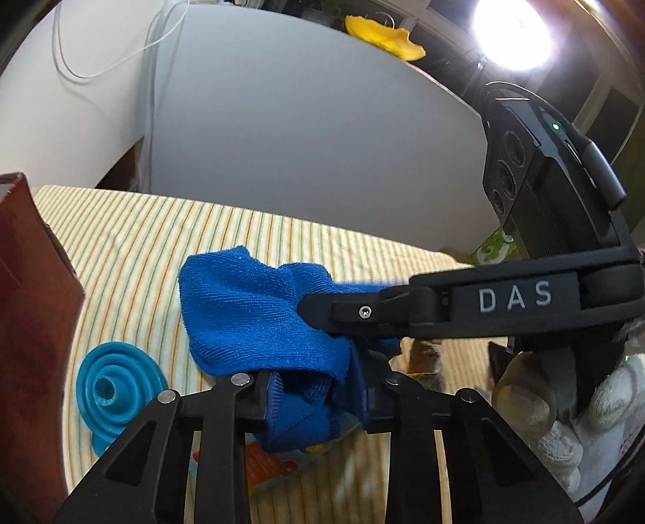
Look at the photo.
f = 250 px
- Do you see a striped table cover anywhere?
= yes
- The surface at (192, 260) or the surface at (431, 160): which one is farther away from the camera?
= surface at (431, 160)
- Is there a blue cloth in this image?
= yes
